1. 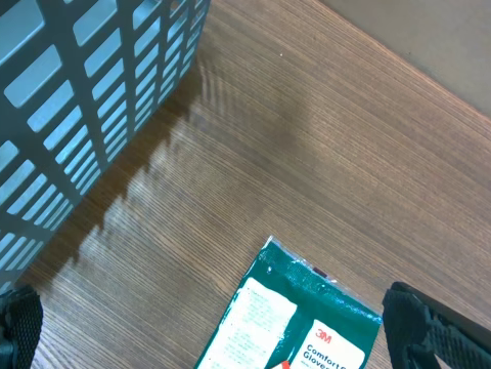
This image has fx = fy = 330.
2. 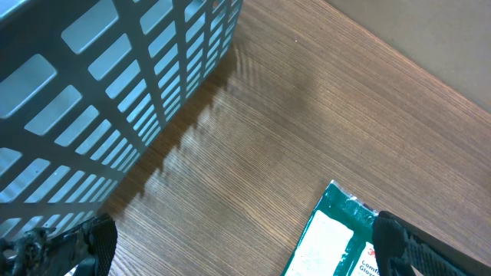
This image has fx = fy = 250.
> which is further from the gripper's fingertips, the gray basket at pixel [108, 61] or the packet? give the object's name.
The packet.
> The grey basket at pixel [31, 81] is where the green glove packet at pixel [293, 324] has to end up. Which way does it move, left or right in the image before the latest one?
Left.
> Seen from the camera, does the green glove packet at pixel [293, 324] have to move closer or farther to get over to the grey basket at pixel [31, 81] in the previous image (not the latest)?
Closer.
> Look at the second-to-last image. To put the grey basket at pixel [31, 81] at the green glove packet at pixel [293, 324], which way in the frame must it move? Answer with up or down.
Down.
